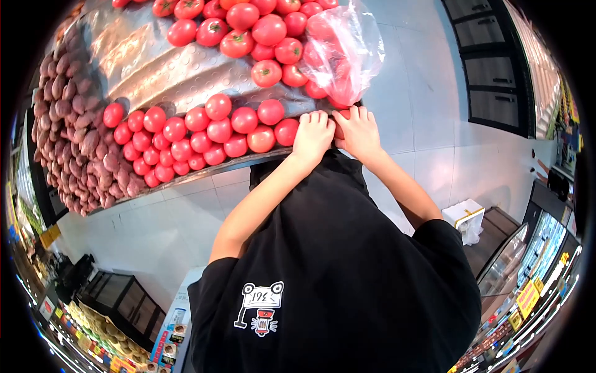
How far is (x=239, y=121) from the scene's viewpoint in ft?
1.43

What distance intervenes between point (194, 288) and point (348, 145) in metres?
0.47

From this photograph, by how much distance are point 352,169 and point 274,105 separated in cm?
27.4

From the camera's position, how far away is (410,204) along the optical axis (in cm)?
37.6

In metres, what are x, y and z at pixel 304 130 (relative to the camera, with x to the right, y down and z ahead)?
(0.015, -0.151, 0.428)

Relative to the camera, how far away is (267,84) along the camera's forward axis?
0.37 metres

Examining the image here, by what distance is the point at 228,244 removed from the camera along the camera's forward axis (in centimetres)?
36.5

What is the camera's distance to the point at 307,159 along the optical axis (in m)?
0.43

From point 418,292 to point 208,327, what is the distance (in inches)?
10.84

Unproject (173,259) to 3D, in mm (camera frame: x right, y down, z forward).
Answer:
(-1444, 756, 1788)

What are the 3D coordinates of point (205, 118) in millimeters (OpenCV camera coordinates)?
(-238, -197, 423)

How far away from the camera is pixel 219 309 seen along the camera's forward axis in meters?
0.22

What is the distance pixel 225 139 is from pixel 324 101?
0.30 m

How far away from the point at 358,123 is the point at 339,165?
0.13 meters

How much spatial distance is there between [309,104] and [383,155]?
24.2 centimetres

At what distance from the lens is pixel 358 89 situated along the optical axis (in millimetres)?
370

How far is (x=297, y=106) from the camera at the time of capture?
479mm

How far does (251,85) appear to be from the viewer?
0.40 meters
